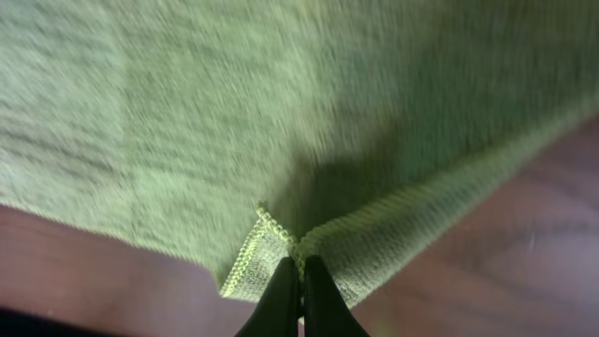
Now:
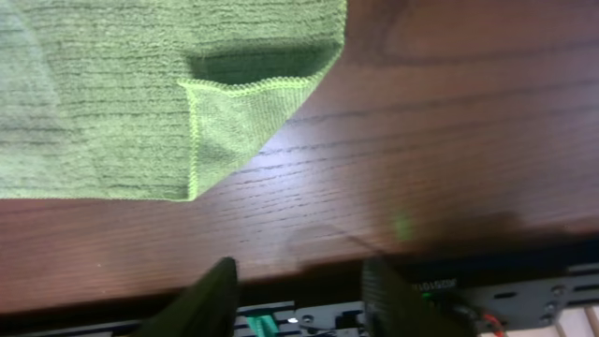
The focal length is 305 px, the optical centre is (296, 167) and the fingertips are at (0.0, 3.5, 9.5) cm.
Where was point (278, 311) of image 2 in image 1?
out of view
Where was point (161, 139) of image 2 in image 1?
[227, 211]
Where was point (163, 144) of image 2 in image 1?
[227, 217]
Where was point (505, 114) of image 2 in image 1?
out of view
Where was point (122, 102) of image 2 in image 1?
[198, 165]
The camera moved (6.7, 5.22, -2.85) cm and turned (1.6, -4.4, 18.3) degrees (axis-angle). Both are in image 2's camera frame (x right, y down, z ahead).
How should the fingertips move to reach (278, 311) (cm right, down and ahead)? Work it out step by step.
Same point in image 1: out of view, so can't triangulate
Estimated depth ≈ 25.1 cm
Right of the camera = (x - centre x) * depth / focal length = (278 - 296) * 25.1 / 305 = -1.5 cm
Down from the camera = (y - centre y) * depth / focal length = (311 - 167) * 25.1 / 305 = 11.9 cm
Offset = (right, down, depth) - fingertips = (-1.5, 11.9, 25.1) - (0.0, 3.5, 9.5) = (-1.5, 8.4, 15.6) cm
Between the fingers? no
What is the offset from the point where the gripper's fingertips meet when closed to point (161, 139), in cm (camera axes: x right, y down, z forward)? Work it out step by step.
Same point in image 1: (227, 211)
Lens distortion: small
Without the rotation = (227, 211) rotated by (-1.6, 4.4, -18.3) degrees = (269, 235)
Disparity in x = 269 - 161 = 108 px
Pixels from centre = 269 - 296 = -27 px
Depth = (focal length * move right - pixels from centre * move ahead) / disparity = (305 * 6.7 - (-27) * (-2.85)) / 108 = (2043.5 - 76.95) / 108 = 1966.55 / 108 = 18.2 cm
Right of the camera = (x - centre x) * depth / focal length = (161 - 296) * 18.2 / 305 = -8.1 cm
Down from the camera = (y - centre y) * depth / focal length = (139 - 167) * 18.2 / 305 = -1.7 cm
Offset = (right, down, depth) - fingertips = (-8.1, -1.7, 18.2) - (0.0, 3.5, 9.5) = (-8.1, -5.2, 8.7) cm
Between the fingers? no
